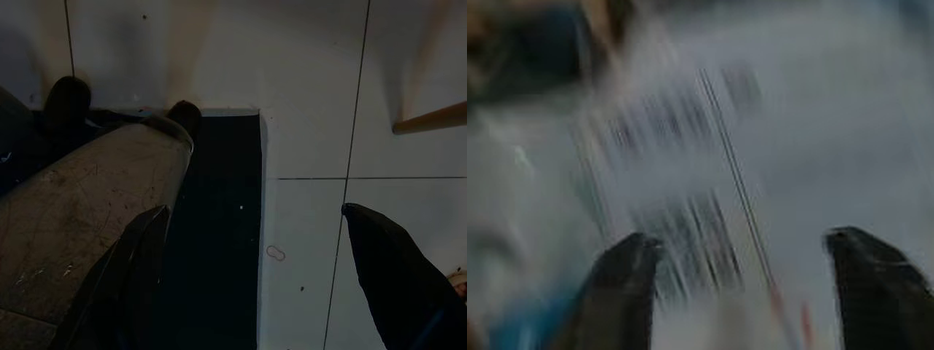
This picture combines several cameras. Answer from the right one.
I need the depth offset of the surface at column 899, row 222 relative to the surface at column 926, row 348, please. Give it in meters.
Around 0.06 m
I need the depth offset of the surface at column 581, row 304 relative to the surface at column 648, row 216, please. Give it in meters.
Around -0.06 m
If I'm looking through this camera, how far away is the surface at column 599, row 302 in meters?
Around 0.08 m
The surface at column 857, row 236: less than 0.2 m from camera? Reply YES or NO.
YES
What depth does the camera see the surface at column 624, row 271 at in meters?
Around 0.09 m
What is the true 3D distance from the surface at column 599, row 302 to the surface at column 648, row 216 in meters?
Around 0.06 m
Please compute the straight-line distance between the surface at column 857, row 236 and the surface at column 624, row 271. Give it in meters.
Around 0.04 m
